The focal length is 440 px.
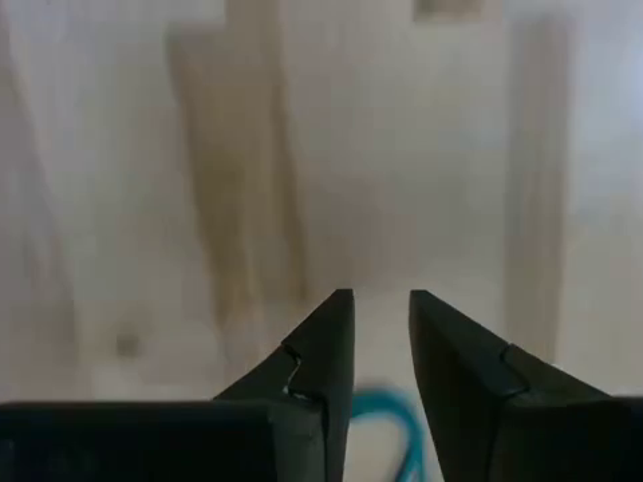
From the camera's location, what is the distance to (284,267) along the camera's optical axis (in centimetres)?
11.3

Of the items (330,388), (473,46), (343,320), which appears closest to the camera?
(330,388)

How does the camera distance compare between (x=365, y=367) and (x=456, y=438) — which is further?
(x=365, y=367)

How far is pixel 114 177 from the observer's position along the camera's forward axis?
10.3 centimetres

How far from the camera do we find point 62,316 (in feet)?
0.357

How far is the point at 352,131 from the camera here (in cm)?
10.7

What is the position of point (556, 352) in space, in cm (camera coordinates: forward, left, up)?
(13.1, -7.3, -3.5)

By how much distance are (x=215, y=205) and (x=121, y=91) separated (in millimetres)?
32

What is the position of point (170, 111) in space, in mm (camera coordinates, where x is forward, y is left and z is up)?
(101, 34, 29)

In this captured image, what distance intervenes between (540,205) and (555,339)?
43 millimetres

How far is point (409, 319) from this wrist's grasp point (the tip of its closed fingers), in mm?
15

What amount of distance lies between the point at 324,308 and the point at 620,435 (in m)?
0.059

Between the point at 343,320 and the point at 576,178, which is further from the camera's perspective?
the point at 576,178

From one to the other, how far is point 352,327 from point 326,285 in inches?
1.03

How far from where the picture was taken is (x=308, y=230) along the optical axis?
0.366 ft

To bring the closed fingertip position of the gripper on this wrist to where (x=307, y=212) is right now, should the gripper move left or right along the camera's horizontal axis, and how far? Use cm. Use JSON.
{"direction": "left", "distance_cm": 2.1}

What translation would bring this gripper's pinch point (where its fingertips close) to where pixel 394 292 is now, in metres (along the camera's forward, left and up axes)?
(0.010, -0.002, 0.004)

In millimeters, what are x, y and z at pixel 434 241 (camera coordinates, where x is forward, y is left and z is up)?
(117, -31, 0)

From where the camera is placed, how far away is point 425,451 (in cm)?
13.3

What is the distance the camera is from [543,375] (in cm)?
6.4

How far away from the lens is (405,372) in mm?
125

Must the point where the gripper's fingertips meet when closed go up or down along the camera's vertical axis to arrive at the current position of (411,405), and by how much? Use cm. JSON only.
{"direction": "down", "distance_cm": 3.1}

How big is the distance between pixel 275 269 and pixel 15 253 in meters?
0.059

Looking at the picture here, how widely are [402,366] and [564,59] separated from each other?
0.309 ft

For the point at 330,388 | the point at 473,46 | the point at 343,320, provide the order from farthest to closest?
the point at 473,46, the point at 343,320, the point at 330,388

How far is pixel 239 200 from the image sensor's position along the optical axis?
0.107 meters

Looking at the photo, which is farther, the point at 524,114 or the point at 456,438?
the point at 524,114
